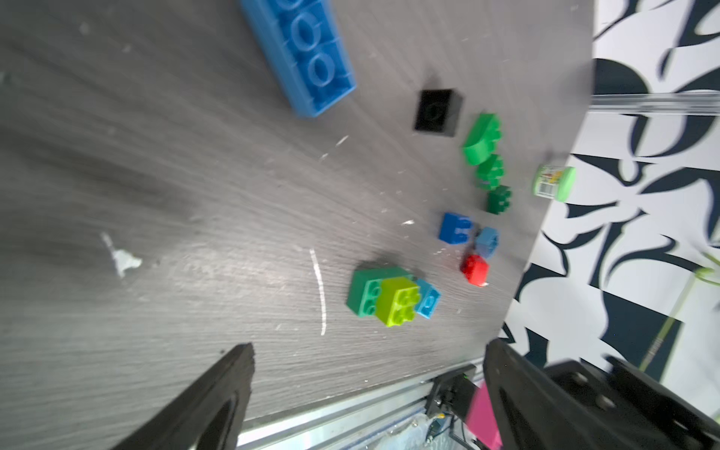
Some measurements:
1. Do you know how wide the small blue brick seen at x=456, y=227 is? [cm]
roughly 3.5 cm
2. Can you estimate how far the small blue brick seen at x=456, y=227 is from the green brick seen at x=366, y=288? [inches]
roughly 5.4 in
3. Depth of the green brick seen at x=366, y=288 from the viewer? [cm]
roughly 20.5 cm
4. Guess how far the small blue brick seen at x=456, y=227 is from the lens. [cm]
roughly 28.6 cm
